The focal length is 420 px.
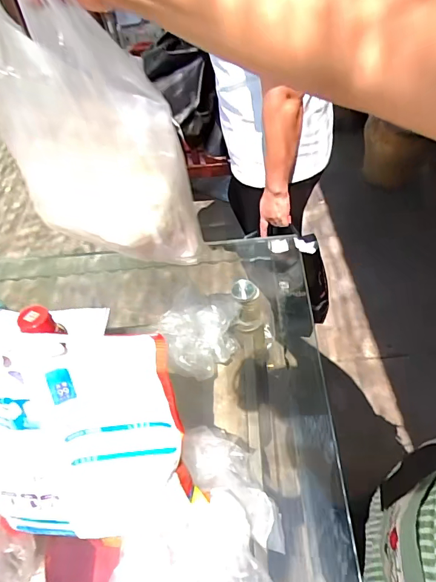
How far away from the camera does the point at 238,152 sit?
3.653 feet

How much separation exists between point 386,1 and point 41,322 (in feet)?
1.387

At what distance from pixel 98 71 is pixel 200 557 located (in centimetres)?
60.1

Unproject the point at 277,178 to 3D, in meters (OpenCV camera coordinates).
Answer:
(0.147, -0.272, 1.011)

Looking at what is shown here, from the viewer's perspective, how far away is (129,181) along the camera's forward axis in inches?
18.82

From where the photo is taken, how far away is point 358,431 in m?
1.342

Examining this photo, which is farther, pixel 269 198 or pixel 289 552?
pixel 289 552

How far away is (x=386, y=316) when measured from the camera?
1.623 m

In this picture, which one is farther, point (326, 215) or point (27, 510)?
point (326, 215)

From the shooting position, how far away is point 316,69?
0.327m

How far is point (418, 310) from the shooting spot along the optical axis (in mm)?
1611

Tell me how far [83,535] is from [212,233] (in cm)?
175.6

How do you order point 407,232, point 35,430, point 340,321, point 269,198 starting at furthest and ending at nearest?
point 407,232
point 340,321
point 269,198
point 35,430

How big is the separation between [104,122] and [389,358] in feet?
4.421

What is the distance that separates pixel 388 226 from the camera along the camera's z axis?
191.3cm

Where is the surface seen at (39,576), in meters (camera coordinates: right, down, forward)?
(-0.282, 0.455, 0.667)

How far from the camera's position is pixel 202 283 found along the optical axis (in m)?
1.967

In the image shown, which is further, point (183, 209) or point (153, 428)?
point (183, 209)

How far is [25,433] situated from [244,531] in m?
0.336

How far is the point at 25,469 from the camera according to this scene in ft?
1.572

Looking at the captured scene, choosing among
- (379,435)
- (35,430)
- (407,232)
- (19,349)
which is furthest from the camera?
(407,232)

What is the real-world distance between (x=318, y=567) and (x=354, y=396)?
543mm

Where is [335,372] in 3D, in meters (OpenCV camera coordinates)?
(0.436, 0.304, 1.499)
